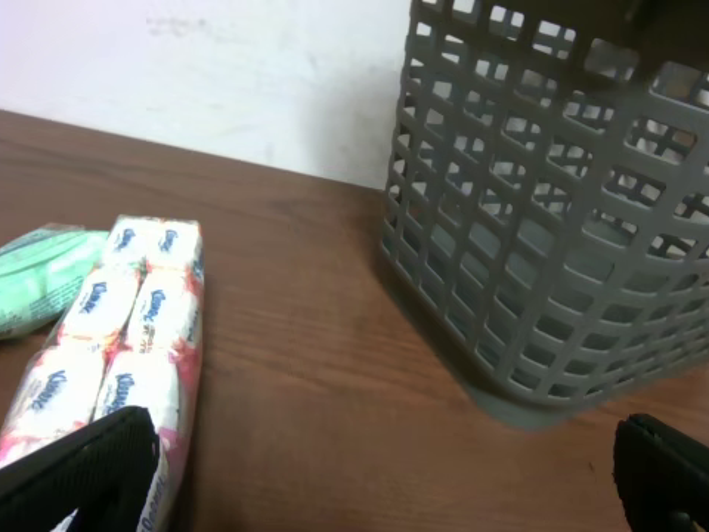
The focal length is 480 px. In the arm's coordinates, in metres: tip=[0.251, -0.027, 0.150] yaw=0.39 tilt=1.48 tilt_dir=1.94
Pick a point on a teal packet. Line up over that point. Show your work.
Teal packet: at (9, 293)
Going straight down, the gripper lands: below the image
Gap right in the image ≈ -0.189 m
Gap up in the image ≈ 0.156 m
Image right, in the arm's axes = (cos(yaw), sin(yaw)) = (cos(0.39), sin(0.39)) = (0.925, 0.380)
Image up, in the arm's axes = (-sin(yaw), cos(yaw)) = (-0.380, 0.925)
Move = gap right · image right + gap up · image up = -0.189 · (0.925, 0.380) + 0.156 · (-0.380, 0.925) = (-0.234, 0.072) m
Goal = tip + move = (0.251, -0.027) + (-0.234, 0.072) = (0.017, 0.045) m
Distance to move = √((-0.234)² + 0.072²) = 0.245 m
Lined up before moving (within 0.02 m)? 0.245 ≥ 0.02, so no
